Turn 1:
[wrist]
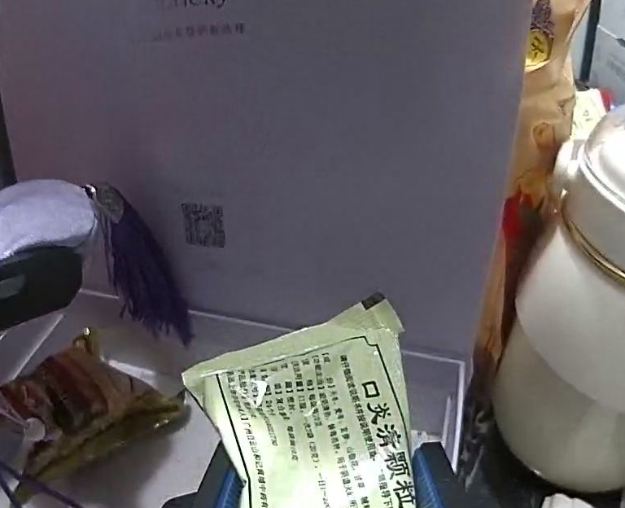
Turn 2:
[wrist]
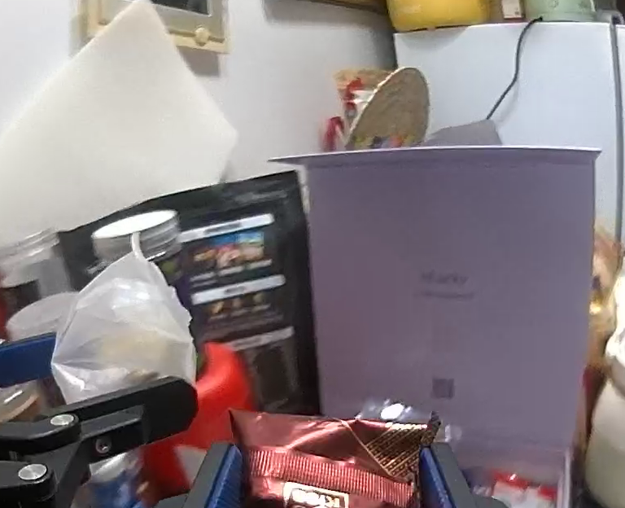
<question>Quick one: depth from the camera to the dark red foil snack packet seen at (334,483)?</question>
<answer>about 10.7 cm</answer>
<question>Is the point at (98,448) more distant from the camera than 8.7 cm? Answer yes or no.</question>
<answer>yes</answer>
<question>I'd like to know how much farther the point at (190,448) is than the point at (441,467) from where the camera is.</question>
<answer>about 23.4 cm</answer>
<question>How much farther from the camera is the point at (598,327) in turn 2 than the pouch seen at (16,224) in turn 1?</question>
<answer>20.0 cm</answer>
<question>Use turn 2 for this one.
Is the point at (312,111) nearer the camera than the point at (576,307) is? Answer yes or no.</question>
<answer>no</answer>
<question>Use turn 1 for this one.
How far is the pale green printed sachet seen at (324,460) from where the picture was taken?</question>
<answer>about 11.1 cm</answer>
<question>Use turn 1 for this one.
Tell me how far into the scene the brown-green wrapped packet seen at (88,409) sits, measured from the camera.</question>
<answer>about 19.6 cm</answer>
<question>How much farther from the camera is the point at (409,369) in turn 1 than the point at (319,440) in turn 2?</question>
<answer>8.8 cm</answer>
